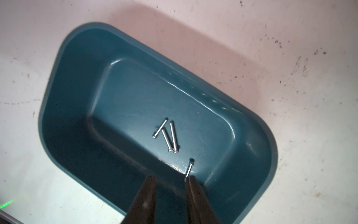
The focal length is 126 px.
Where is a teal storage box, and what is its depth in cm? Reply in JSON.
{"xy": [135, 91], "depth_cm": 19.0}
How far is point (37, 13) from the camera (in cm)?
19.7
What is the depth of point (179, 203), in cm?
19.0
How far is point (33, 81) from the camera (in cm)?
21.4
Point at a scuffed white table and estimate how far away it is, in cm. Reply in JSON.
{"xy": [290, 97], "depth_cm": 16.4}
